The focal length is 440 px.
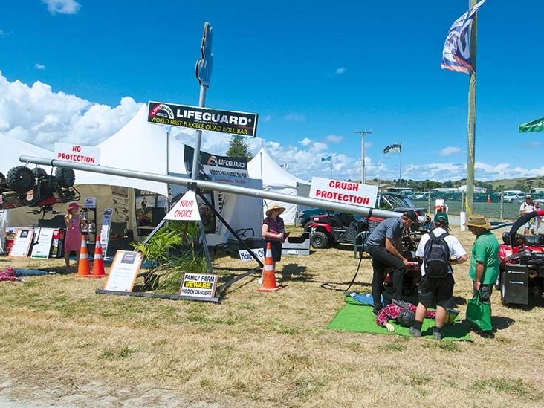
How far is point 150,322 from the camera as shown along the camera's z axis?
586 centimetres

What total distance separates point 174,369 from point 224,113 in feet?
14.1

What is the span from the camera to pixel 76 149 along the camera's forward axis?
8.19m

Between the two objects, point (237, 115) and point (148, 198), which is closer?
point (237, 115)

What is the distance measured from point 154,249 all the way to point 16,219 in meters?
7.55

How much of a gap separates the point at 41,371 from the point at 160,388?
1.23 metres

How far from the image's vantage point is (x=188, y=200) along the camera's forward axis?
7.53 meters

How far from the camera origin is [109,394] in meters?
3.74

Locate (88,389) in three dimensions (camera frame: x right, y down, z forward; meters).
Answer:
(-1.57, 1.59, 3.82)

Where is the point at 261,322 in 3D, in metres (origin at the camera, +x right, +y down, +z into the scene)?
(-0.14, 1.59, 6.00)

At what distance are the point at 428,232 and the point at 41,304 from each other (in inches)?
223

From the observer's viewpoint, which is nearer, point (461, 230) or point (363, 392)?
point (363, 392)

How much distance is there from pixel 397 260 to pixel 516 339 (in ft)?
5.47

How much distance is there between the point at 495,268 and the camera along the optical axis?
5.53 metres

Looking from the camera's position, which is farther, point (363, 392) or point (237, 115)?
point (237, 115)

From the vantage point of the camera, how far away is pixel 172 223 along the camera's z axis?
8187mm

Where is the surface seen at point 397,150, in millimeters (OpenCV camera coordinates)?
(11311, -4807, 39983)

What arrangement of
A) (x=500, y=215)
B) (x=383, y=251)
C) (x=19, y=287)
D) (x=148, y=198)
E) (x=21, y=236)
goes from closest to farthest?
(x=383, y=251) → (x=19, y=287) → (x=21, y=236) → (x=148, y=198) → (x=500, y=215)

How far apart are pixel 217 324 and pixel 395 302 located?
247 cm

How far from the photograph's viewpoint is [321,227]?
14.0 metres

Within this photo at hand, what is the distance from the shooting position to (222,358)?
4569 mm

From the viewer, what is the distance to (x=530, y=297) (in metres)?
7.12

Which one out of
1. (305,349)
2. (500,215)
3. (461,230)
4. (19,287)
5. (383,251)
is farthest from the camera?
(500,215)
